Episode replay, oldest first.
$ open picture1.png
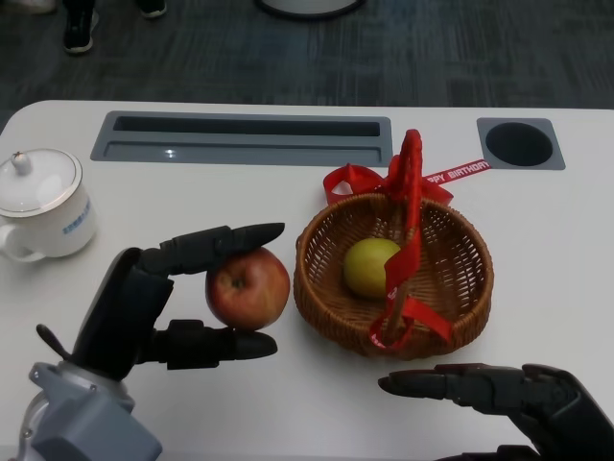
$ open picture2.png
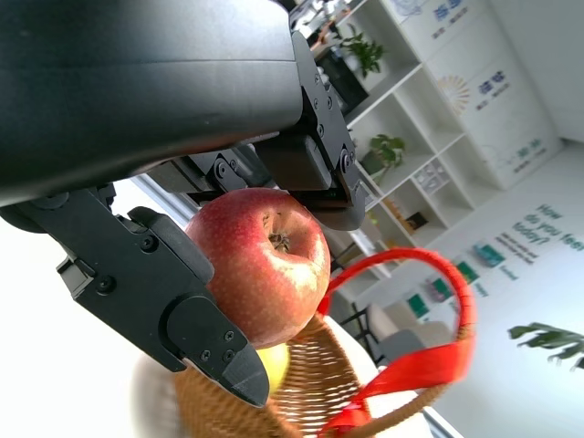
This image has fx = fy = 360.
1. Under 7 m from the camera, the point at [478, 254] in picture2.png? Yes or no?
yes
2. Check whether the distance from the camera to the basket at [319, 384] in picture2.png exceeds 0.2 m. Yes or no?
yes
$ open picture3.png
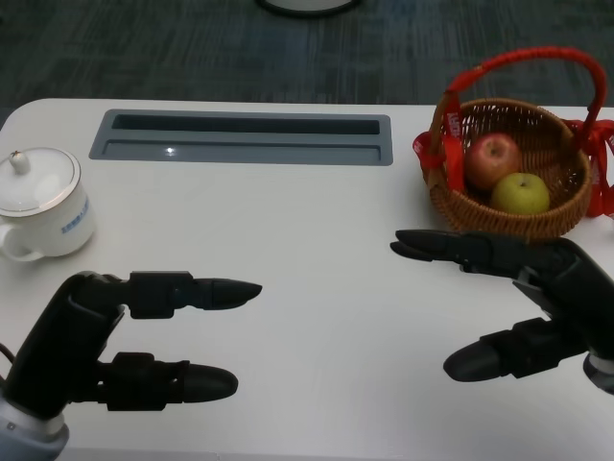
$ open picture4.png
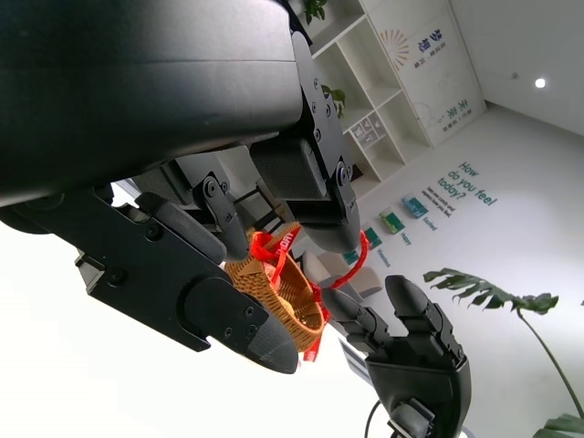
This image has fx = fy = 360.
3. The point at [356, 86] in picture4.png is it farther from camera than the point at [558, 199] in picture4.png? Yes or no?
yes
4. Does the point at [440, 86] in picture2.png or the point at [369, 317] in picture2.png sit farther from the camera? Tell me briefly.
The more distant is the point at [440, 86] in picture2.png.
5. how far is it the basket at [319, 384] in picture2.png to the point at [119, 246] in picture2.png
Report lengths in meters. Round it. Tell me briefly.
Somewhere around 0.3 m.
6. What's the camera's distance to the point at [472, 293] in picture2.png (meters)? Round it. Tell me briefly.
The depth is 3.1 m.
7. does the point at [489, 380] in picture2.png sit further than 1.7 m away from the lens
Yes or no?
yes
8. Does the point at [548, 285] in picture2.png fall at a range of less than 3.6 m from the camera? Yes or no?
yes
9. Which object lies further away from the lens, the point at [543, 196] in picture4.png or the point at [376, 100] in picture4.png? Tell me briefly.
That would be the point at [376, 100] in picture4.png.
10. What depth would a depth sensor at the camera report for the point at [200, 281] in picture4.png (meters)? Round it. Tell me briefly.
Roughly 0.1 m from the viewpoint.
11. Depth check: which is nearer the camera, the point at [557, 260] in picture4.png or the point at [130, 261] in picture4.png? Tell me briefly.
The point at [130, 261] in picture4.png, by the look of it.
